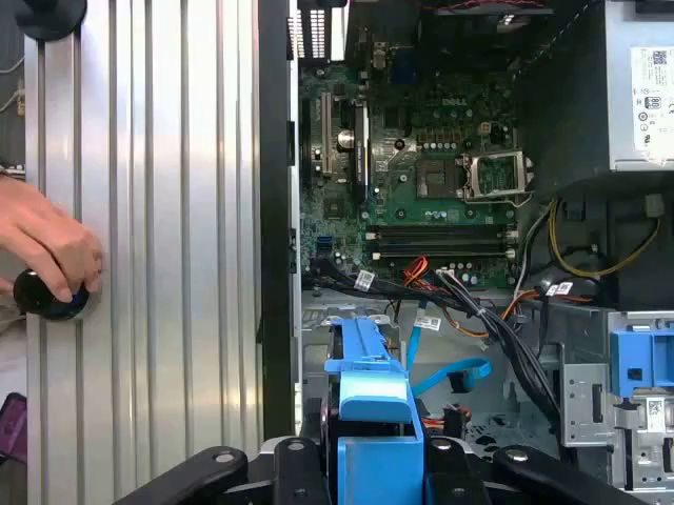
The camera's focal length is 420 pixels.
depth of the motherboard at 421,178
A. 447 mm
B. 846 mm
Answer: A.
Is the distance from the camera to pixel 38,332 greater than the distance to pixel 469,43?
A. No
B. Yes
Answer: B.
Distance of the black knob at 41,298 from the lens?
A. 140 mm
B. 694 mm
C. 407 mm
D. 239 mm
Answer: C.
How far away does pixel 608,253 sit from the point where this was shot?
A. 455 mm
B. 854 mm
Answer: A.
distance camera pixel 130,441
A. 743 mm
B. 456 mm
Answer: B.
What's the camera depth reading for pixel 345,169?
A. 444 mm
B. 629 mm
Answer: A.
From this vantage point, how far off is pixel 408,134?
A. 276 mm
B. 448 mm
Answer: B.
